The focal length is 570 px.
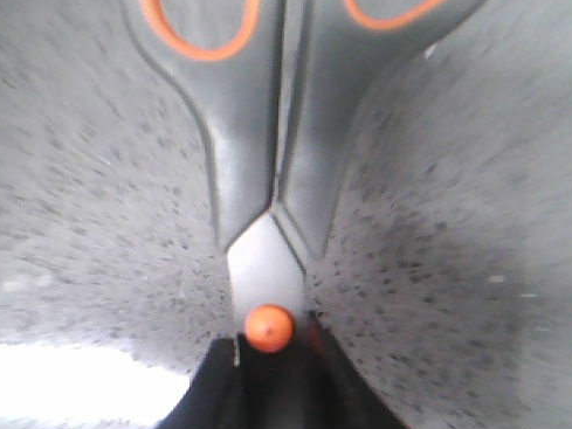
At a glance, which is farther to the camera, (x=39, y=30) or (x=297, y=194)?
(x=39, y=30)

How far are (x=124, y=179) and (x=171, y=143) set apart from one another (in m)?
0.02

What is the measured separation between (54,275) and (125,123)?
2.32 inches

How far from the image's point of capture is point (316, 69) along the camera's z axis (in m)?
0.12

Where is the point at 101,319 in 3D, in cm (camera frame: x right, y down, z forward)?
(-6.5, 3.7, 19.9)

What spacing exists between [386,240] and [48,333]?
123mm

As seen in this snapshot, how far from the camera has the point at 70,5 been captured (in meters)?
0.20

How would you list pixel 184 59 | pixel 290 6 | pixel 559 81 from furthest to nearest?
pixel 559 81, pixel 290 6, pixel 184 59

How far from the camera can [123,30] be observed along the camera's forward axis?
0.673 ft

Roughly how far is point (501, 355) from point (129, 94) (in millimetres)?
161

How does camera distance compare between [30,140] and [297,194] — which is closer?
[297,194]

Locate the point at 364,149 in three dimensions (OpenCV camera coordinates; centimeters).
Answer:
(2.8, -2.3, 20.8)

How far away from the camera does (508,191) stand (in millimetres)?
210

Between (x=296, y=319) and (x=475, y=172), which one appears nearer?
(x=296, y=319)

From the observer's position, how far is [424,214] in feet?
0.68

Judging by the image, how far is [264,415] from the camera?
11.6 centimetres

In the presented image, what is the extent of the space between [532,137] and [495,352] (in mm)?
78

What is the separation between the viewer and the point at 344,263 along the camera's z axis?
0.21 m

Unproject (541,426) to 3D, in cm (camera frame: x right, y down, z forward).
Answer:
(8.9, 7.4, 20.6)

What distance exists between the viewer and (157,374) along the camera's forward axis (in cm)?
20.0

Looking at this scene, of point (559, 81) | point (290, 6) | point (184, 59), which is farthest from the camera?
point (559, 81)

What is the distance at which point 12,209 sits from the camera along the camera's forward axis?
7.86 inches

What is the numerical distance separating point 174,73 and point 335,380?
0.07 m
